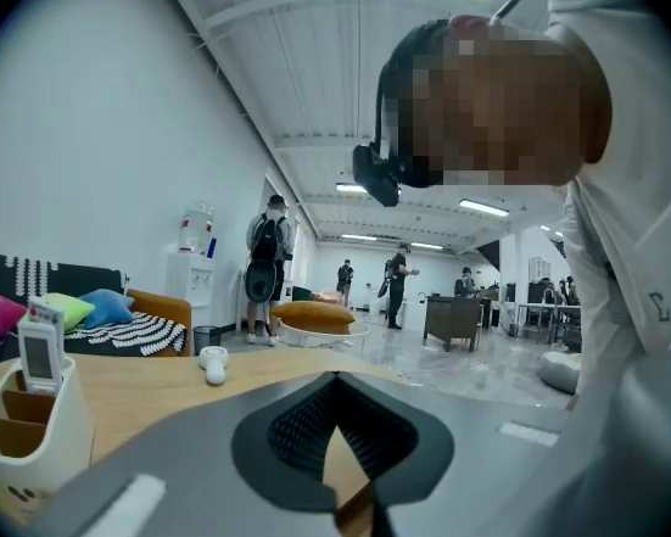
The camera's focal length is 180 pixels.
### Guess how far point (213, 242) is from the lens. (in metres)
1.422m

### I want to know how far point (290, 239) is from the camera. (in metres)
2.035m

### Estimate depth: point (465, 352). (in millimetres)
2121mm

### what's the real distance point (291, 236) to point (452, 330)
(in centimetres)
241.9cm

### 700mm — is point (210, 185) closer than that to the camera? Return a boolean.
false

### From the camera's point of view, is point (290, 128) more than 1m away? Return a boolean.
true

